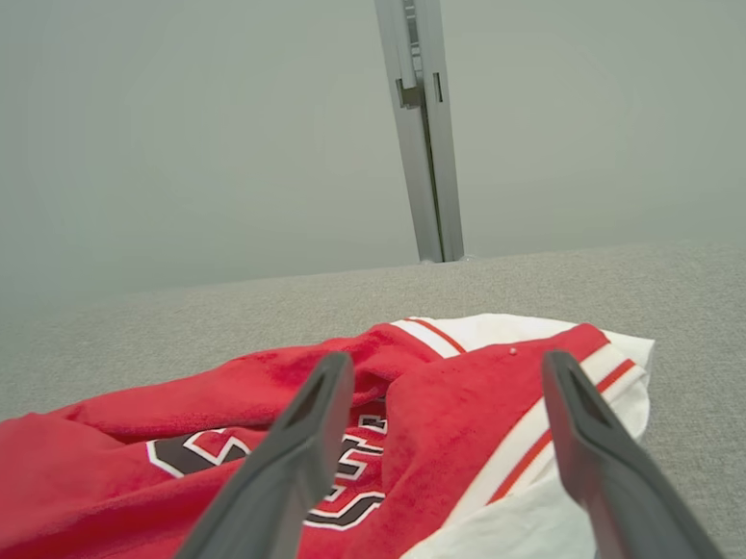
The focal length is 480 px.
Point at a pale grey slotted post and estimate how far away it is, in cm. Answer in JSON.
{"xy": [411, 33], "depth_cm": 59.4}
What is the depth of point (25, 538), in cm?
19.4
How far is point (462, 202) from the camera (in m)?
0.701
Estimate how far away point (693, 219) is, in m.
0.683
